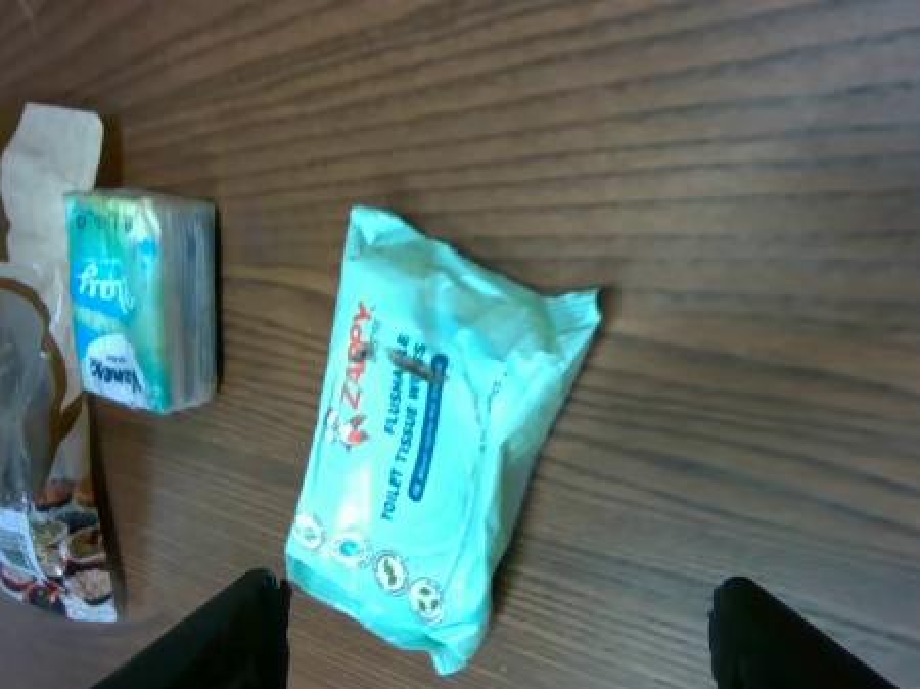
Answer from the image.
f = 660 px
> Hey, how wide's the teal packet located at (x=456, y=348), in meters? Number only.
0.07
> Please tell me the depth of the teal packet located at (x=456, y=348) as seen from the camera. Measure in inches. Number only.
7
